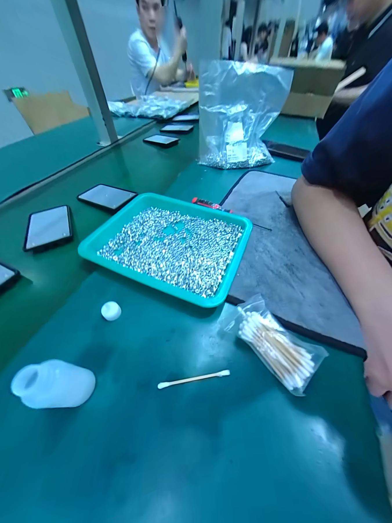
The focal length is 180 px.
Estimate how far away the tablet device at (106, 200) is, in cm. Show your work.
Endpoints: (77, 197), (136, 195)
Physical size ≈ 13.0 cm
Size in pixels = sqrt((136 - 77)^2 + (197 - 195)^2) = 59 px
Depth = focal length * physical size / size in pixels = 180 * 13.0 / 59 = 39.7 cm
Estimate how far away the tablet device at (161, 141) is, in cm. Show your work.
Endpoints: (144, 138), (177, 144)
Physical size ≈ 11.8 cm
Size in pixels = sqrt((177 - 144)^2 + (144 - 138)^2) = 34 px
Depth = focal length * physical size / size in pixels = 180 * 11.8 / 34 = 62.5 cm
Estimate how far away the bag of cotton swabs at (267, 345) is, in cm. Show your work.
Endpoints: (236, 307), (313, 375)
Physical size ≈ 10.9 cm
Size in pixels = sqrt((313 - 236)^2 + (375 - 307)^2) = 103 px
Depth = focal length * physical size / size in pixels = 180 * 10.9 / 103 = 19.0 cm
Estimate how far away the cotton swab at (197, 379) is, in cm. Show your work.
Endpoints: (157, 386), (230, 372)
Physical size ≈ 7.3 cm
Size in pixels = sqrt((230 - 157)^2 + (386 - 372)^2) = 74 px
Depth = focal length * physical size / size in pixels = 180 * 7.3 / 74 = 17.8 cm
